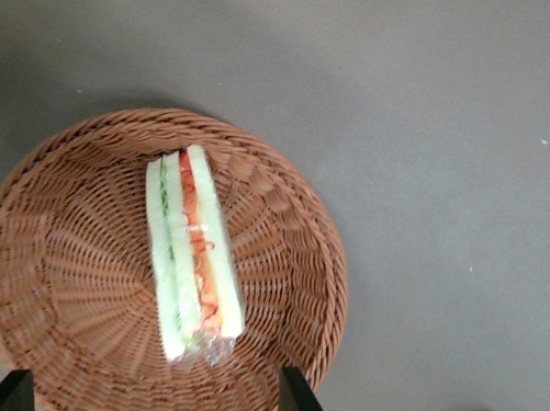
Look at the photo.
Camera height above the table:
36.2 centimetres
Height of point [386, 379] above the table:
0.0 centimetres
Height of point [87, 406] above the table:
3.9 centimetres
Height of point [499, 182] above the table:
0.0 centimetres
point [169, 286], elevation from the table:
10.9 centimetres
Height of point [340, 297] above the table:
5.6 centimetres
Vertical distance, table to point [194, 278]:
11.0 centimetres
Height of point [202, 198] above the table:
7.3 centimetres
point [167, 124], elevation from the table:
5.7 centimetres
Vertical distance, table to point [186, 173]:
5.0 centimetres
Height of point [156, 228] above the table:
7.9 centimetres
